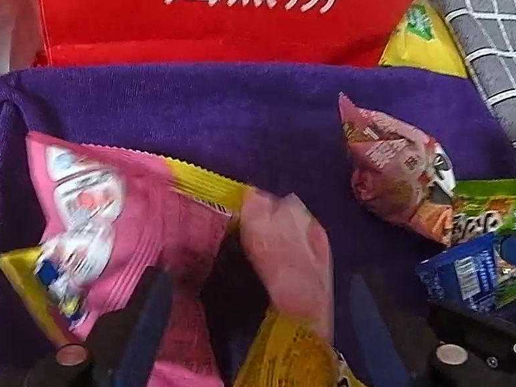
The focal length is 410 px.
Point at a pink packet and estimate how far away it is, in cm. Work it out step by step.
Location: (284, 243)
Opposite edges: (256, 190), (332, 329)
Apparent span = √((332 − 256)² + (329 − 190)²) = 158 px
Actual span ≈ 6.8 cm
Depth = focal length × actual span ÷ apparent span = 410 × 6.8 ÷ 158 = 17.6 cm
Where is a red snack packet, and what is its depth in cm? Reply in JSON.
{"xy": [401, 171], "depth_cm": 19.9}
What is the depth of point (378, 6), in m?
0.228
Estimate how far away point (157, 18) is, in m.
0.200
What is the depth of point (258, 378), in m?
0.134
